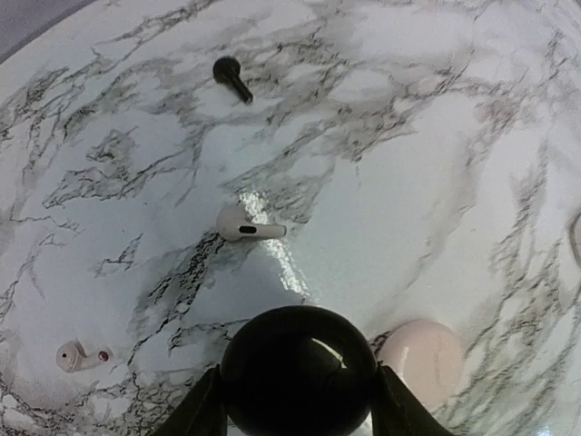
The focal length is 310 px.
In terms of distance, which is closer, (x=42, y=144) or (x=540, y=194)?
(x=42, y=144)

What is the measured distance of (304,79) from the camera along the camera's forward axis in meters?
0.169

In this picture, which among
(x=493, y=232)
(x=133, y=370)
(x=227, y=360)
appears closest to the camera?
(x=227, y=360)

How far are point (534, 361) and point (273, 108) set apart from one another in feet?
0.793

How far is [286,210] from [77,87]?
165mm

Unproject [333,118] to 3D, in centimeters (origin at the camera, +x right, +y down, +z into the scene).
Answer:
(2.1, -6.0, 16.7)

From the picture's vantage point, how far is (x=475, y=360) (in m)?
0.152

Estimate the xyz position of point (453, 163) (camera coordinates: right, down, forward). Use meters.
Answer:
(0.097, -0.037, 0.170)

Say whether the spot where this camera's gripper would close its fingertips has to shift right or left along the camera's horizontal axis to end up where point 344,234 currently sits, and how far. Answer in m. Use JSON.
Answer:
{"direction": "right", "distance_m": 0.024}

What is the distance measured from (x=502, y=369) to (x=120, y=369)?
0.229m

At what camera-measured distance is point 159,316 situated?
141 mm

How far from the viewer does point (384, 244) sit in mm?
158

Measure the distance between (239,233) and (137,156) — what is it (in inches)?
2.91

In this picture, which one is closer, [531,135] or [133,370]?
[133,370]

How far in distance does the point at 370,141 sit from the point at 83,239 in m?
0.171

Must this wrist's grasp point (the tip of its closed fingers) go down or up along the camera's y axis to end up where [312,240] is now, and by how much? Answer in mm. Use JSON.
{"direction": "up", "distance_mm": 45}

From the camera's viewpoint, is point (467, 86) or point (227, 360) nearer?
point (227, 360)

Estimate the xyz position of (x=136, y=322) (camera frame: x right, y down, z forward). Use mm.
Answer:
(-83, 51, 139)

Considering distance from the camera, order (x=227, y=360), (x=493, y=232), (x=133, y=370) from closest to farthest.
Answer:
(x=227, y=360) → (x=133, y=370) → (x=493, y=232)

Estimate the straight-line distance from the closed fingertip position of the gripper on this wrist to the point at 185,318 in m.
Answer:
0.075

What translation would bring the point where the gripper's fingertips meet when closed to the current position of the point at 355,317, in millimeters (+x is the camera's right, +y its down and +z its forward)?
(29, -6, 57)

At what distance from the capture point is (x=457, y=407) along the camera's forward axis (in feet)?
0.480

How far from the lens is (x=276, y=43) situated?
172 mm

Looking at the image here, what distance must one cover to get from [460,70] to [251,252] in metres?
0.195

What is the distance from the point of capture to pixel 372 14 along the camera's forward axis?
185 millimetres

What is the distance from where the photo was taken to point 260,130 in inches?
6.35

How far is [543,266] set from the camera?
16.7 cm
